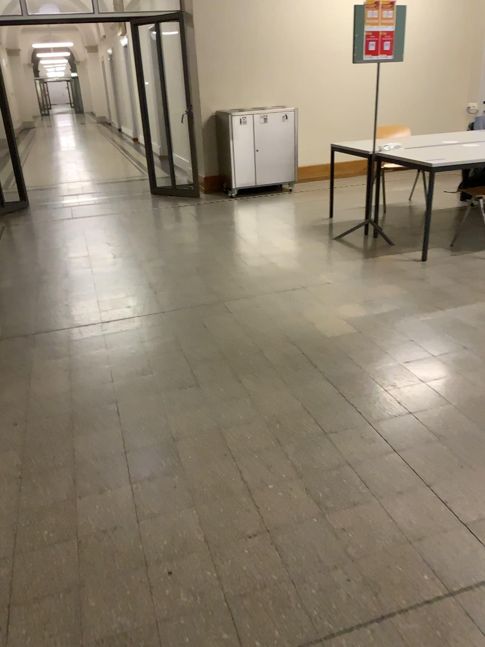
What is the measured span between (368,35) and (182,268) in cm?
234

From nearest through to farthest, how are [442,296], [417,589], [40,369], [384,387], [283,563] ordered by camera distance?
[417,589], [283,563], [384,387], [40,369], [442,296]

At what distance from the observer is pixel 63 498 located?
1972mm

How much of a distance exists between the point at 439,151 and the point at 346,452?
302cm

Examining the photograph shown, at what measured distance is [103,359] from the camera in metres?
2.96

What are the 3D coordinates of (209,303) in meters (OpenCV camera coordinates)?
(-0.21, -0.09, 3.60)

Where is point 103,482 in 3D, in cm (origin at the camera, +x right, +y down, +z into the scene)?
(-52, 63, 203)

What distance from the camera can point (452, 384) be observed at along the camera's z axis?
8.22 feet

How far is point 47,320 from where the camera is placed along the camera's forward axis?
138 inches

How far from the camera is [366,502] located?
185cm

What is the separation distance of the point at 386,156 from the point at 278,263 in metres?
1.19

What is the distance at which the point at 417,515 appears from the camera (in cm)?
178

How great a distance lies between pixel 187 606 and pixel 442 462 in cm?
107

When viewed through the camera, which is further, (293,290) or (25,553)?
(293,290)

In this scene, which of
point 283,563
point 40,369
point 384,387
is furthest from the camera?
point 40,369

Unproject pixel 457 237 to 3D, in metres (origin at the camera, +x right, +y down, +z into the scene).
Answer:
(1.88, -0.69, 4.69)

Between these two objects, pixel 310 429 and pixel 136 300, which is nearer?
pixel 310 429

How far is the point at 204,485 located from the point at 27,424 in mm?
937

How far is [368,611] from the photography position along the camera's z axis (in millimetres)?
1475

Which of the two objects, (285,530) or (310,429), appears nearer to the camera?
(285,530)

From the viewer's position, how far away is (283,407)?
7.94 ft

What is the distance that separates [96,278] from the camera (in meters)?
4.24

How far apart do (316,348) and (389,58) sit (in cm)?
273
